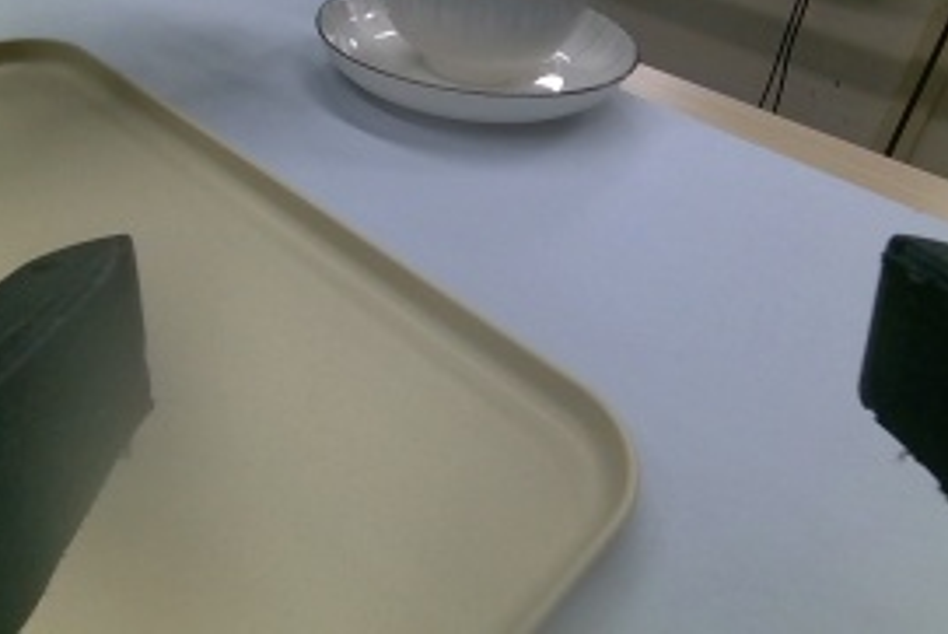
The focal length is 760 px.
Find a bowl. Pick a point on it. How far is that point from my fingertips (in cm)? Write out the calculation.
Where the fingertips would meet: pixel (496, 257), depth: about 11.2 cm
Bowl: pixel (484, 33), depth: about 37.5 cm
Ahead = object depth - fingertip depth = 37.5 - 11.2 = 26.3 cm
Right of the fingertips: about 1.5 cm
Down from the fingertips: about -9.5 cm
Distance = sqrt(ahead^2 + right^2 + down^2) = sqrt(26.3^2 + 1.5^2 + (-9.5)^2) = 28.0 cm
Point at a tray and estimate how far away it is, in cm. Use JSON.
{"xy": [379, 474], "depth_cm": 20.9}
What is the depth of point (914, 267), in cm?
8.0
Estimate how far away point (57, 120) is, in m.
0.352
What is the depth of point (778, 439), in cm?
23.6
